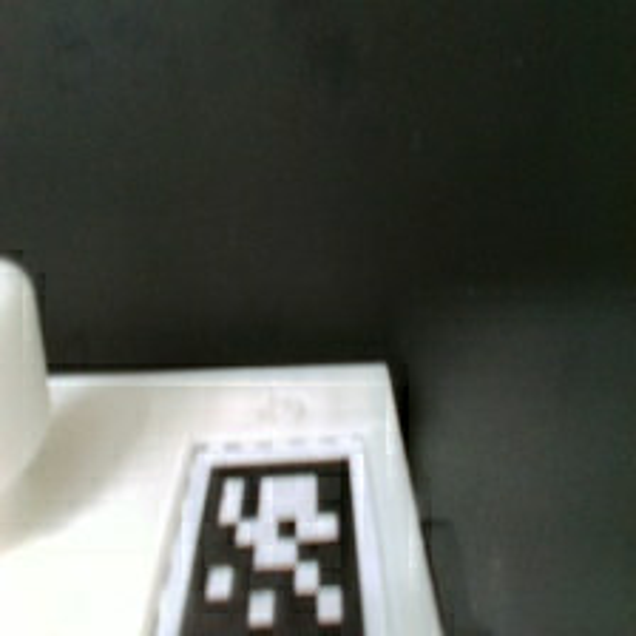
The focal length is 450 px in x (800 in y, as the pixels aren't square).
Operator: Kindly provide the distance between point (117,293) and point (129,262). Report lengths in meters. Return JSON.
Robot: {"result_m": 0.004}
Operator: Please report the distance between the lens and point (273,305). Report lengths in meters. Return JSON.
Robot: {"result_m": 0.087}
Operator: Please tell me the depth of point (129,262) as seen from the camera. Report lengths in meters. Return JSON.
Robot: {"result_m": 0.085}
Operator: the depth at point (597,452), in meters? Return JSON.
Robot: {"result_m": 0.093}
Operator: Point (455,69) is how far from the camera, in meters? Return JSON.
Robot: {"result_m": 0.078}
